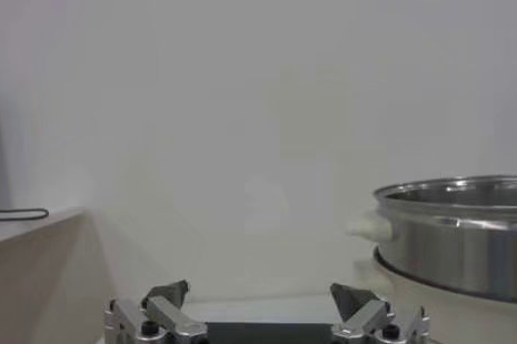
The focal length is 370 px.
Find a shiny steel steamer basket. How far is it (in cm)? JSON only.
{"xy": [487, 250], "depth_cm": 27.8}
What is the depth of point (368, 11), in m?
0.638
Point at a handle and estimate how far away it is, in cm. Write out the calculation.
Location: (371, 228)
Edge pixels: (351, 219), (391, 232)
Size in the image = sqrt((391 - 351)**2 + (232 - 219)**2) = 42 px
Physical size ~ 4.2 cm
Distance = focal length * physical size / size in the image = 370 * 4.2 / 42 = 37.0 cm
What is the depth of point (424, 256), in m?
0.322
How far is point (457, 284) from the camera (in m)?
0.297
